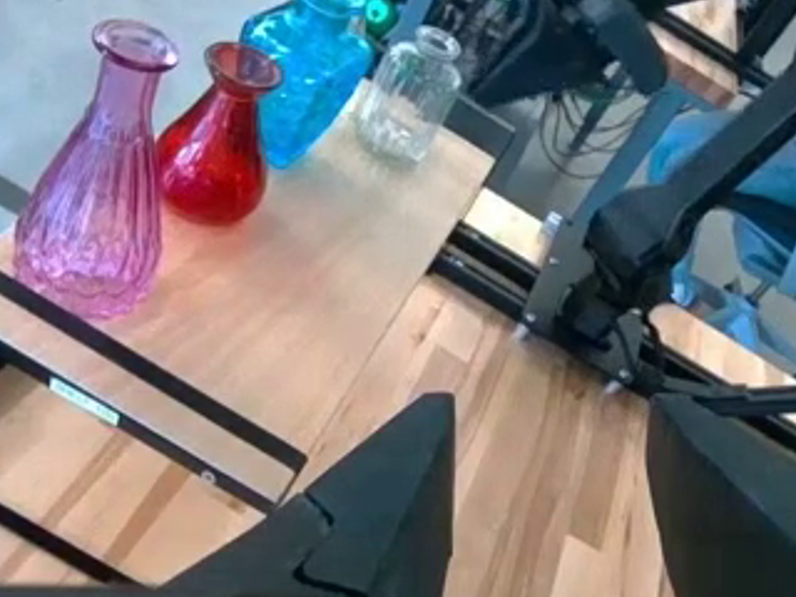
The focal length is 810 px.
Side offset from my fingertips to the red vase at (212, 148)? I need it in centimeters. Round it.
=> 17 cm to the left
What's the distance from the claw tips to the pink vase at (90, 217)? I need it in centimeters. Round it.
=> 34 cm
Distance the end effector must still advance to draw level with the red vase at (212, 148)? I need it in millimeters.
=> 371 mm
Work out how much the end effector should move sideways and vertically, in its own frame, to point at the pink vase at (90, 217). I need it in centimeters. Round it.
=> 20 cm to the left; 4 cm down
